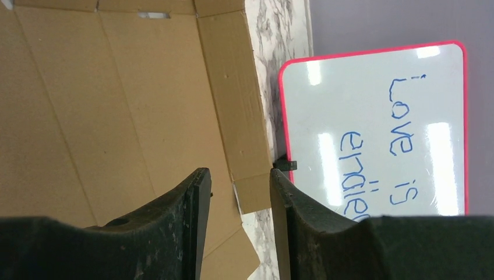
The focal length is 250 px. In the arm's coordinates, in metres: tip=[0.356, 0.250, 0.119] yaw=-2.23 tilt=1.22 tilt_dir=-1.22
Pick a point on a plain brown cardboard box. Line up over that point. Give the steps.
Plain brown cardboard box: at (126, 86)
Going straight down, the gripper lands at: (140, 168)
Offset right in the picture ≈ -0.014 m
Offset up in the picture ≈ 0.066 m
Picture right, in the arm's axes = (cos(yaw), sin(yaw)) = (cos(-2.23), sin(-2.23)) = (-0.612, -0.790)
Picture up, in the arm's axes = (-sin(yaw), cos(yaw)) = (0.790, -0.612)
Move = offset right × picture right + offset up × picture up = -0.014 × (-0.612, -0.790) + 0.066 × (0.790, -0.612) = (0.061, -0.029) m
Target = tip + move = (0.356, 0.250) + (0.061, -0.029) = (0.417, 0.221) m
Distance to move = √(0.061² + (-0.029)²) = 0.068 m
Lined up before moving (within 0.02 m)? 0.068 ≥ 0.02, so no
